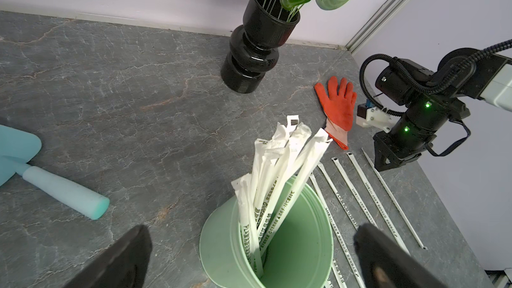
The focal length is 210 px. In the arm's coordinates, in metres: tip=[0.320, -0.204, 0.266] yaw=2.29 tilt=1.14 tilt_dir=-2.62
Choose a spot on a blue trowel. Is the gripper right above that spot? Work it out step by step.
Blue trowel: at (8, 159)
Where the gripper would land: (173, 267)
Gap right in the image ≈ -0.218 m
Gap up in the image ≈ 0.099 m
Image right, in the arm's axes = (cos(yaw), sin(yaw)) = (cos(2.29), sin(2.29)) = (-0.659, 0.752)
Image up, in the arm's axes = (-sin(yaw), cos(yaw)) = (-0.752, -0.659)
Move = gap right × image right + gap up × image up = -0.218 × (-0.659, 0.752) + 0.099 × (-0.752, -0.659) = (0.069, -0.229) m
Target = tip + move = (0.320, -0.204) + (0.069, -0.229) = (0.389, -0.433) m
Length of the move = √(0.069² + (-0.229)²) = 0.239 m
Lined up (within 0.02 m)? 0.239 ≥ 0.02, so no
